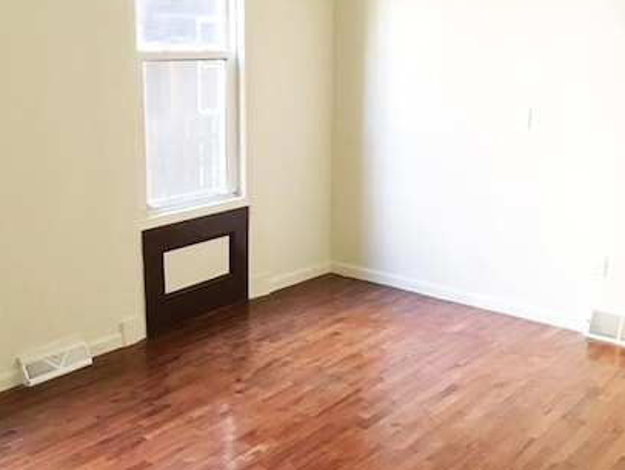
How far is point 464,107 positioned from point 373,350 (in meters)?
1.54

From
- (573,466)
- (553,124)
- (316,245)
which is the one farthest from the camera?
(316,245)

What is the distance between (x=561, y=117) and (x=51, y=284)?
9.00 ft

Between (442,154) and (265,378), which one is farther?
(442,154)

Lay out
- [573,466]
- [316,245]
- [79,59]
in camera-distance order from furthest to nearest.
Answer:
1. [316,245]
2. [79,59]
3. [573,466]

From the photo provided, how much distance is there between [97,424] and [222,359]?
0.82 metres

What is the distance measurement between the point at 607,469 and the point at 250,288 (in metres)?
2.45

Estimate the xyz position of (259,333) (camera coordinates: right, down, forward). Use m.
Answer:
(-0.29, 0.53, 4.34)

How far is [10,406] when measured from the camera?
3.47 m

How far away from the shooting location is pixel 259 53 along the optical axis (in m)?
4.65

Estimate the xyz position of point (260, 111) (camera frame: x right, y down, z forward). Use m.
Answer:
(-0.30, -0.72, 4.74)

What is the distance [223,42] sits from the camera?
4.51m

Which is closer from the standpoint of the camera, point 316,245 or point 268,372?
point 268,372

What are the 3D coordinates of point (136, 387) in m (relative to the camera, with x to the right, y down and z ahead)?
(-0.80, 0.69, 3.66)

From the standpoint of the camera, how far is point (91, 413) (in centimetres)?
340

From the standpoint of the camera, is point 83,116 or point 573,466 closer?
point 573,466

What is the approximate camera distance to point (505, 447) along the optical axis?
317cm

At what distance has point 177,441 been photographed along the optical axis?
10.4 feet

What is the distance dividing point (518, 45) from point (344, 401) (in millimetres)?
2189

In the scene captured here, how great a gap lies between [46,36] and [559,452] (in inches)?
109

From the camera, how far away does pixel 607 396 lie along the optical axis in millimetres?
3630

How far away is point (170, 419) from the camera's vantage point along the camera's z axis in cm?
335

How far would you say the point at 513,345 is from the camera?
13.9ft
